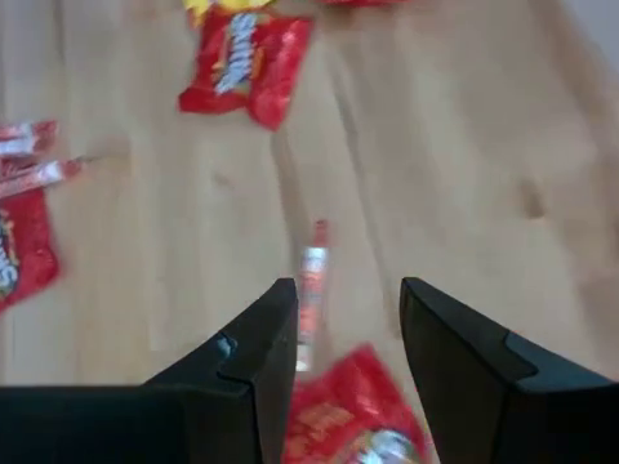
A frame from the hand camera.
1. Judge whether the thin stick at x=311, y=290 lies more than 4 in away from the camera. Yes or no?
yes
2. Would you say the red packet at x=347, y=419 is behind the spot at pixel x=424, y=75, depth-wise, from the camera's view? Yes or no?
no
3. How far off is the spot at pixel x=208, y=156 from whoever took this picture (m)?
around 0.250 m
